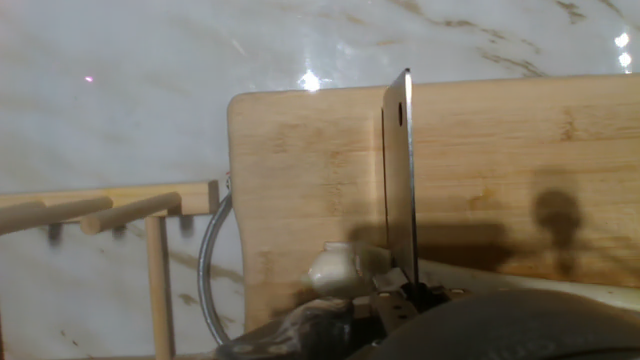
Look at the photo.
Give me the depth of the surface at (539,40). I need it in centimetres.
About 29.0 cm from the camera.
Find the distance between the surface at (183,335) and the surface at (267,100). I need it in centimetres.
16.3 cm or so.
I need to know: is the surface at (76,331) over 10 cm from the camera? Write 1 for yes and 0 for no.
1
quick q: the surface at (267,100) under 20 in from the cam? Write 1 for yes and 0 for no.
1
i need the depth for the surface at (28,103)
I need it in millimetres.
Approximately 296 mm.
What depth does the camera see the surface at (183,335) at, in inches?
The depth is 11.8 in.
